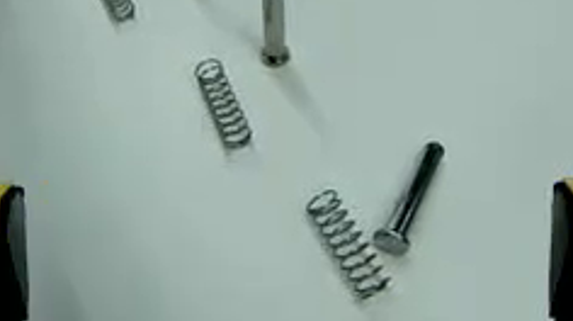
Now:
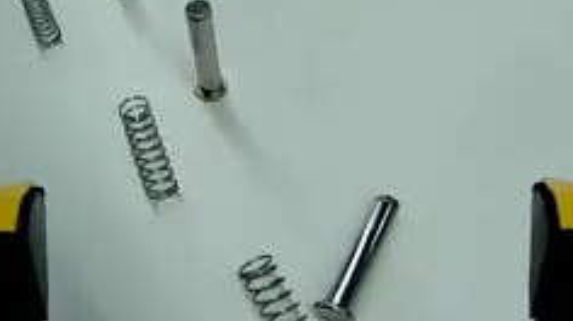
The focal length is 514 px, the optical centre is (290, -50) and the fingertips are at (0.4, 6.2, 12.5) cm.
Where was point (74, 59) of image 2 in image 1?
[147, 32]
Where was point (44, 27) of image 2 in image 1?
[118, 4]
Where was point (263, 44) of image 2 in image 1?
[319, 25]
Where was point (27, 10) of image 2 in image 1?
out of view
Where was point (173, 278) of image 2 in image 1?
[245, 216]
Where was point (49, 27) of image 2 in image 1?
[123, 4]
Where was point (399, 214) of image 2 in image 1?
[445, 160]
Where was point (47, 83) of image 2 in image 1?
[122, 53]
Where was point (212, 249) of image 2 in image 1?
[280, 190]
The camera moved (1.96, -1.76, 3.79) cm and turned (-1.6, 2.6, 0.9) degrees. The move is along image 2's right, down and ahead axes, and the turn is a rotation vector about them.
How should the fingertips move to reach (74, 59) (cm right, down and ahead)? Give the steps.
Match in image 1: (147, 32)
Lens distortion: too large to triangulate
Estimated depth ≈ 26.8 cm
Right of the camera ≈ -12.2 cm
Down from the camera ≈ 6.1 cm
From the fingertips = (right, down, depth) - fingertips = (-12.2, 6.1, 26.8) - (0.4, 6.2, 12.5) = (-12.6, -0.1, 14.3) cm
If I closed now, would that point be between the fingertips? no
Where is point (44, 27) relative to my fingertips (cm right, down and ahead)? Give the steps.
Match in image 1: (118, 4)
Lens distortion: too large to triangulate
Estimated depth ≈ 27.6 cm
Right of the camera ≈ -14.4 cm
Down from the camera ≈ 4.5 cm
From the fingertips = (right, down, depth) - fingertips = (-14.4, 4.5, 27.6) - (0.4, 6.2, 12.5) = (-14.8, -1.7, 15.1) cm
If I closed now, would that point be between the fingertips? no
